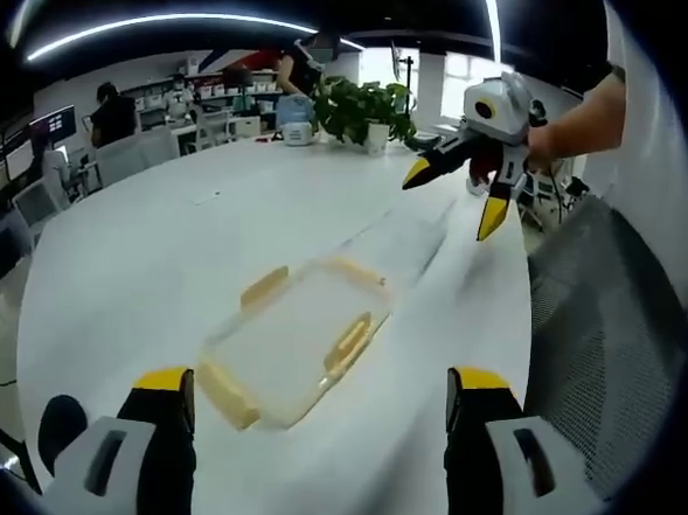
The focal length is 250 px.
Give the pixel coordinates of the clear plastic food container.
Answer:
(294, 345)

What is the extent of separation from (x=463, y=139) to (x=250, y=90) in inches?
188.86

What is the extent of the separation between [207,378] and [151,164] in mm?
1335

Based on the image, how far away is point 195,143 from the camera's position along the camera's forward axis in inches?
88.77

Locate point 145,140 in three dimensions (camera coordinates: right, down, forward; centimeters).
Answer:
(-101.6, -61.0, 86.3)

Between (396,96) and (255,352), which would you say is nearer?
(255,352)

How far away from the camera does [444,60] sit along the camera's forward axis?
3.785 metres

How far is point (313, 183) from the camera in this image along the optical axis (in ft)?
1.722

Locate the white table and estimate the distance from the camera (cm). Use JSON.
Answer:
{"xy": [138, 253], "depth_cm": 28.4}

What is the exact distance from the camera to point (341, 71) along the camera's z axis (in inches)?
195.47

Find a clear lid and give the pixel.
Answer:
(398, 248)

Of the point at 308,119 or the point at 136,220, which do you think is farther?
the point at 308,119

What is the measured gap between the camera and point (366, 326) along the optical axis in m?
0.198

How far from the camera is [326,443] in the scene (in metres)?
0.137

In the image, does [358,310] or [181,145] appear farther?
[181,145]

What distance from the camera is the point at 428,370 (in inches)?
7.50

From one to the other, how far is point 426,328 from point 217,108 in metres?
5.004

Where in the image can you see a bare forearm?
[574, 123]

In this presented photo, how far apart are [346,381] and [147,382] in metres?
0.149

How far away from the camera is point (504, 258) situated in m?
0.342

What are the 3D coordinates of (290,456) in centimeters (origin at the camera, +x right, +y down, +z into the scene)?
(-3.4, 13.6, 12.6)
